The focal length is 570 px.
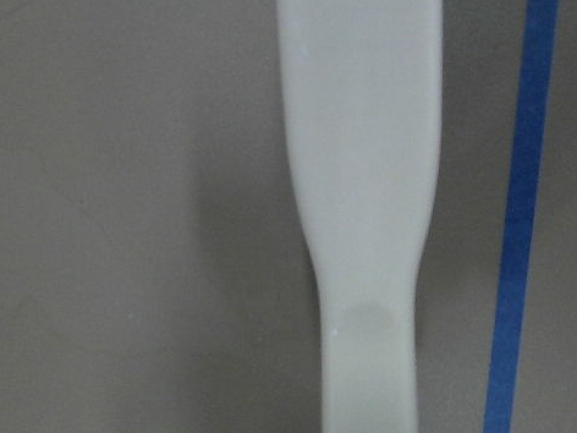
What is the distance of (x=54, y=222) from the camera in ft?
0.727

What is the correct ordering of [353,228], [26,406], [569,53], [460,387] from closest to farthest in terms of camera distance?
[353,228]
[569,53]
[460,387]
[26,406]

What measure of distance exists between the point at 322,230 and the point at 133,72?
0.368ft

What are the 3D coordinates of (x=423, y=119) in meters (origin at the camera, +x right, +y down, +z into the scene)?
(0.031, -0.022, 0.130)

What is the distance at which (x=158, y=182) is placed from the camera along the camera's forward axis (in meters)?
0.213

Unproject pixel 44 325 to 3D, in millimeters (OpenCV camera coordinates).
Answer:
(-97, 44, 229)

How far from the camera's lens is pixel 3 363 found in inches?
9.22

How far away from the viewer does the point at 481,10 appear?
0.189 metres

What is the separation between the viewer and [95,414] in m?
0.232

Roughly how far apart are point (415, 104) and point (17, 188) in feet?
0.531

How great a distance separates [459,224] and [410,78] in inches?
3.43

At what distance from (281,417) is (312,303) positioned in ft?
0.159

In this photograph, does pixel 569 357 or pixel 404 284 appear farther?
pixel 569 357

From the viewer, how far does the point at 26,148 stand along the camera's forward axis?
0.219 metres

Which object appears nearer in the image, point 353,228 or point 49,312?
point 353,228

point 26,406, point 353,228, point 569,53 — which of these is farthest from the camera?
point 26,406

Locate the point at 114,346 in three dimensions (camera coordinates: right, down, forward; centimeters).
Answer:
(-6.9, 5.2, 22.6)

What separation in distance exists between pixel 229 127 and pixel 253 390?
102mm

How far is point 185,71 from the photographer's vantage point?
20.6 cm

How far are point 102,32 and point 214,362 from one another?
0.129 metres

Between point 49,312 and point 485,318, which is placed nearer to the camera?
point 485,318

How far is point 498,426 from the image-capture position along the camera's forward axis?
210 millimetres

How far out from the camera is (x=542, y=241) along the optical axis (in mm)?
197
